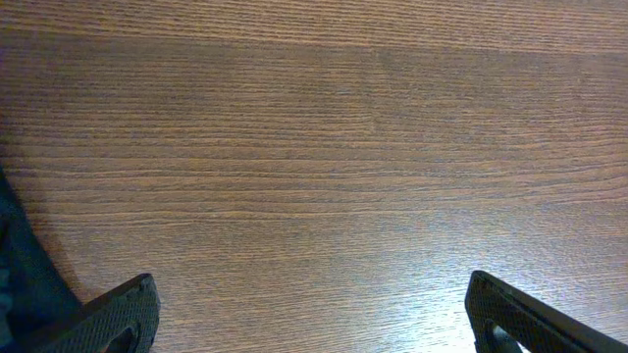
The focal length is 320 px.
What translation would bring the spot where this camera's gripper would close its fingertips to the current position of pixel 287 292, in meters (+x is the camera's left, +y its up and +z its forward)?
(0.016, -0.036, 0.096)

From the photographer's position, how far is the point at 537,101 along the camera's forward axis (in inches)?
8.65

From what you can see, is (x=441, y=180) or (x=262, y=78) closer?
(x=262, y=78)

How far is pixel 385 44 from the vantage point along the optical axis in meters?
0.200

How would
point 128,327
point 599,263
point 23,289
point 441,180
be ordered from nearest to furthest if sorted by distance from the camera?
point 128,327, point 23,289, point 441,180, point 599,263

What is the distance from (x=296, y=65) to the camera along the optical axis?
191 mm

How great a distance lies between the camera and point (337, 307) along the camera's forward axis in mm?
197

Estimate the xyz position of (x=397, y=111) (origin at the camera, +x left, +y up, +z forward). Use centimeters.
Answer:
(-5.3, 4.2, 20.2)

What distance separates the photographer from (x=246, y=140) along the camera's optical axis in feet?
0.611

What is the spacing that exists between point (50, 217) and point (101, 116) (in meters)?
0.060

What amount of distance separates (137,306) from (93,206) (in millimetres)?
116

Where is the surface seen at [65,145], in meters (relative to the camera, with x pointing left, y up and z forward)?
(0.135, 0.017, 0.170)

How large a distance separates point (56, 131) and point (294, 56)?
0.450 ft

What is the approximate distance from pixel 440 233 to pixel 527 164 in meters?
0.081

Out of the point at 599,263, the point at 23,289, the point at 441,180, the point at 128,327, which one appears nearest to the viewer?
the point at 128,327

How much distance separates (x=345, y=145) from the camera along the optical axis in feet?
0.645

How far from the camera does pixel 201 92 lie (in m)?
0.182

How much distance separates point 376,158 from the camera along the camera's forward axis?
200mm

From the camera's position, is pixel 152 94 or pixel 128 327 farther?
pixel 152 94

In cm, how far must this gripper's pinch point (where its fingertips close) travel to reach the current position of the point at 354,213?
10.6

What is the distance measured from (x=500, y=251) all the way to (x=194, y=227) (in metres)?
0.200

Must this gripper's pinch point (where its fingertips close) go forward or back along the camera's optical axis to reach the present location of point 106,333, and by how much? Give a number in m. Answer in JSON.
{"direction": "back", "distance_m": 0.023}

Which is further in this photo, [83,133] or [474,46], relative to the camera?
[474,46]

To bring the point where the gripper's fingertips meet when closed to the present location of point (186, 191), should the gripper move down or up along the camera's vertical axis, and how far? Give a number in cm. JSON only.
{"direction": "up", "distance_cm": 2.6}

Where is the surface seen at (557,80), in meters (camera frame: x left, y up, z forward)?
(-0.171, 0.068, 0.222)

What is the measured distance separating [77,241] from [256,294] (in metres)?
0.102

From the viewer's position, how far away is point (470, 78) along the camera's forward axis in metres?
0.211
